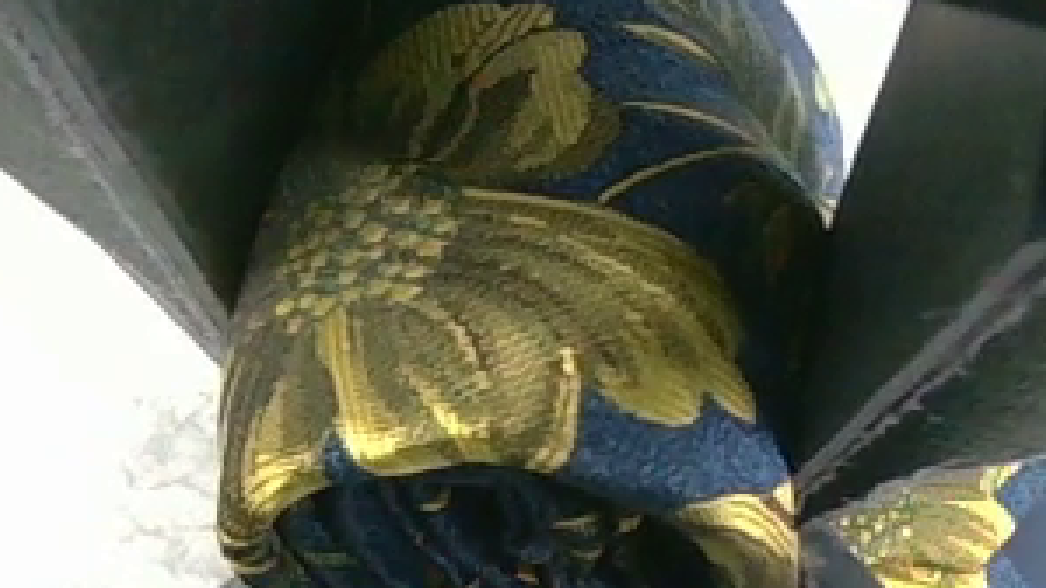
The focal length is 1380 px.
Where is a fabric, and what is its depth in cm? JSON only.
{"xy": [526, 299], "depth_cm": 8.4}
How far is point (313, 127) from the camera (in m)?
0.10
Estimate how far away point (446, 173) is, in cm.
9.0
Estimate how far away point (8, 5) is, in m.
0.06
